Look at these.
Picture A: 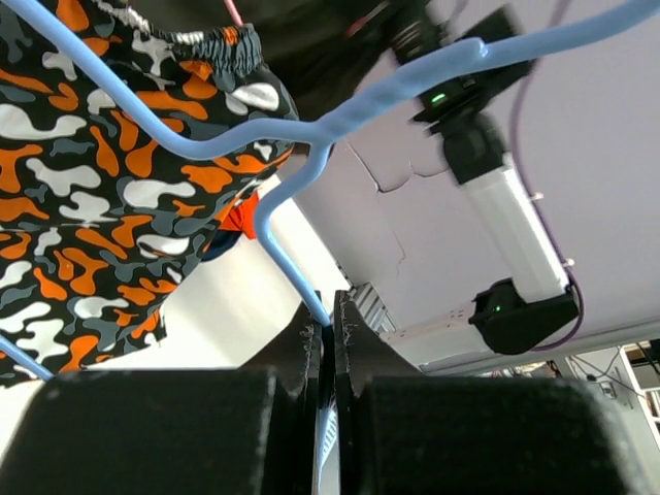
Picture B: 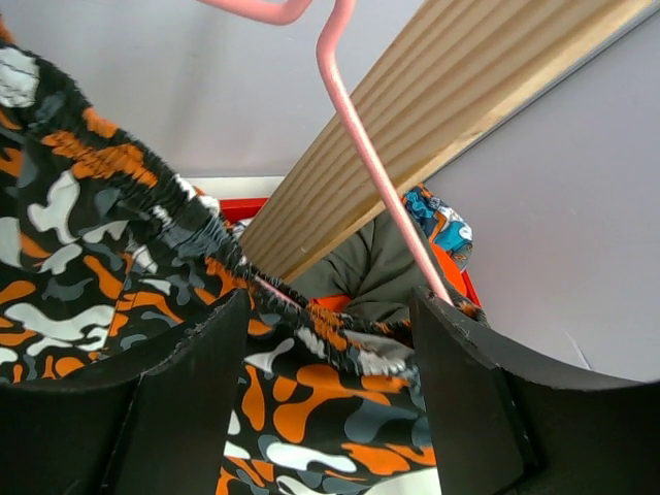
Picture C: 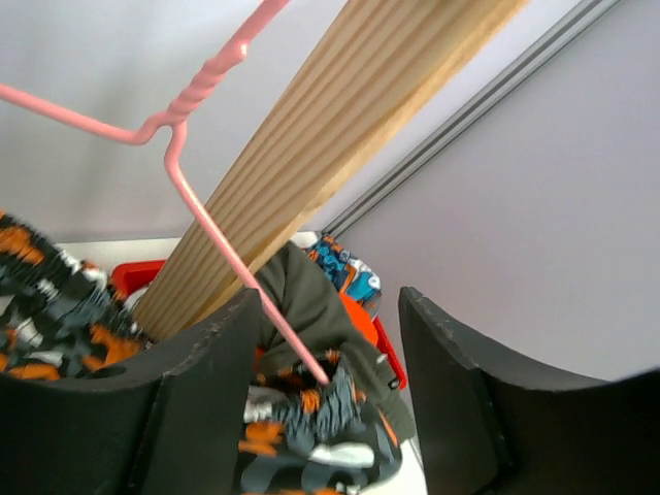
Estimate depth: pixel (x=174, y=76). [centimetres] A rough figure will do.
40 centimetres from the camera.
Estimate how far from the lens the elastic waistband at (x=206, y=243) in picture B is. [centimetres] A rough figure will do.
Somewhere near 16 centimetres.
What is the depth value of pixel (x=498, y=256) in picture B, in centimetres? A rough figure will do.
I'd say 77 centimetres.
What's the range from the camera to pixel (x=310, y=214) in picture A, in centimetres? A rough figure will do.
Somewhere near 102 centimetres.
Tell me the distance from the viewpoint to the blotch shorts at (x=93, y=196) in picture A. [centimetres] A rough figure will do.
About 37 centimetres.
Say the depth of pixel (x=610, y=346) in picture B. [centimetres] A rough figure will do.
63 centimetres or so.
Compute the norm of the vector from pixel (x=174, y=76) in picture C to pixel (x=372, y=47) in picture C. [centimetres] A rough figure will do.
That's roughly 32 centimetres.
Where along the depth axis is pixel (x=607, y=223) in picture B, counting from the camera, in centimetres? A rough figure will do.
Its depth is about 62 centimetres.
